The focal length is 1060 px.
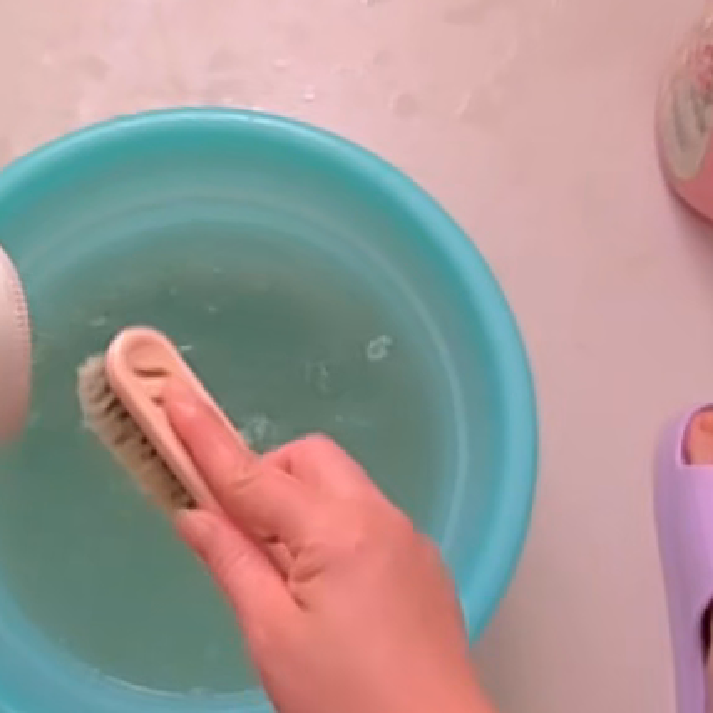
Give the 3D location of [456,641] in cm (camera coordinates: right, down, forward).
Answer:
(3.3, 9.7, 37.2)

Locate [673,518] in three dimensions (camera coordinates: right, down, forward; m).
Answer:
(0.202, 0.103, 0.717)

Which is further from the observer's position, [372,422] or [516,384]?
[372,422]

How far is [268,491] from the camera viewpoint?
0.365 m

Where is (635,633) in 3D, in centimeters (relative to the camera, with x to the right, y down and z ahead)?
(18.2, 18.3, 73.7)

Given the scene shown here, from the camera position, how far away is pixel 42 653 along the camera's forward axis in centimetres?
56.4

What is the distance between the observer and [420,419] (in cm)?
66.1

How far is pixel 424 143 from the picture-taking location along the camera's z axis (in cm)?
82.1

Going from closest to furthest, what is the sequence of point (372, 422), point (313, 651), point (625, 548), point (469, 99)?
point (313, 651) < point (372, 422) < point (625, 548) < point (469, 99)

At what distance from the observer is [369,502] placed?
1.233 feet

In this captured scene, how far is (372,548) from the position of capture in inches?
13.91

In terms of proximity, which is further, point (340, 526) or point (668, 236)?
point (668, 236)

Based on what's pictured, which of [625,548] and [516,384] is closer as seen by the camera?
[516,384]

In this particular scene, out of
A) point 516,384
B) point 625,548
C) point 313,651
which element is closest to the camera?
point 313,651

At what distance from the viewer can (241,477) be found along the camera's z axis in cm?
37.0

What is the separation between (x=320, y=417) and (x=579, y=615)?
23.6cm

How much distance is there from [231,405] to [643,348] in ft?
0.950

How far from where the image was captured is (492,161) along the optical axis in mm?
811

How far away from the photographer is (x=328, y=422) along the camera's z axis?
0.685m

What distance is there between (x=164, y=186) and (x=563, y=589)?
394 mm

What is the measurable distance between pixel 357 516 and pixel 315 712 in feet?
0.208

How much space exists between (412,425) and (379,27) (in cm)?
35.5

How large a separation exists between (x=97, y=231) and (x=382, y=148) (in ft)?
0.846
